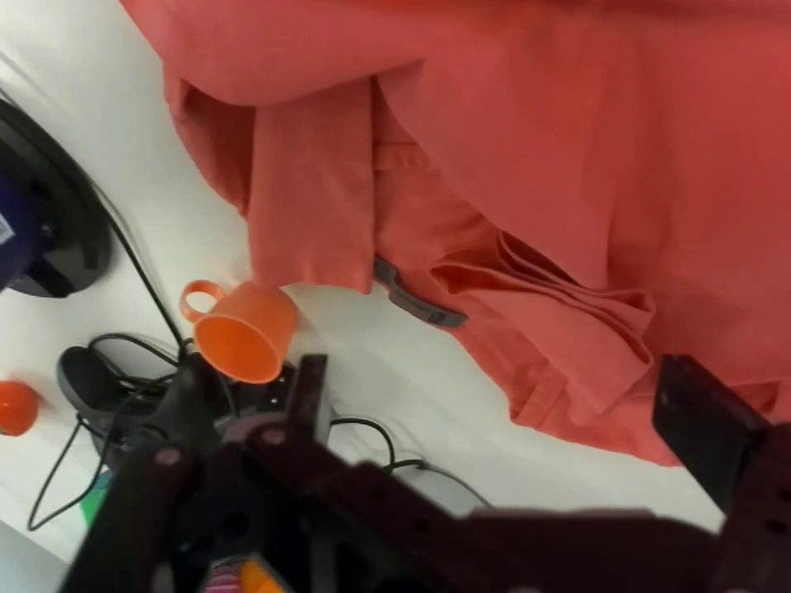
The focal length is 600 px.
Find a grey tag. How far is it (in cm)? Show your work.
Location: (418, 305)
Endpoints: (374, 271), (455, 327)
Apparent size = √((455 - 374)² + (327 - 271)²) = 98 px
Physical size ≈ 5.4 cm
Depth = focal length · physical size / apparent size = 600 · 5.4 / 98 = 33.1 cm
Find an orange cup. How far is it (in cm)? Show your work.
Location: (246, 329)
Endpoints: (224, 373), (244, 282)
Apparent size = √((244 - 224)² + (373 - 282)²) = 93 px
Physical size ≈ 5.7 cm
Depth = focal length · physical size / apparent size = 600 · 5.7 / 93 = 36.8 cm
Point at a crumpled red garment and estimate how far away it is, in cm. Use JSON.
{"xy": [502, 164], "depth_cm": 23.8}
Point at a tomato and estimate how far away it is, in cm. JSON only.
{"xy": [4, 408], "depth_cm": 56.3}
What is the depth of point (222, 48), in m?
0.228
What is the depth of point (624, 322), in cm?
26.4
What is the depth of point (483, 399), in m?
0.373
